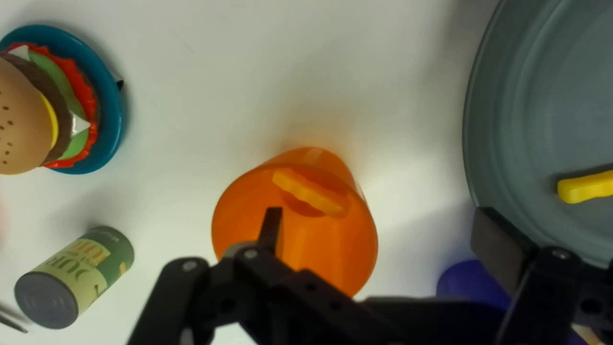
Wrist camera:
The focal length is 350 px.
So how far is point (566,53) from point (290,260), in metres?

0.185 m

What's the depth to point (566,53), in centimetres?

18.4 cm

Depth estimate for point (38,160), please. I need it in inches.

7.9 in

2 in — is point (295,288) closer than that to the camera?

no

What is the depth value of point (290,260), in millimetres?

204 mm

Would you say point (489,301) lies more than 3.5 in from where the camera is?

yes

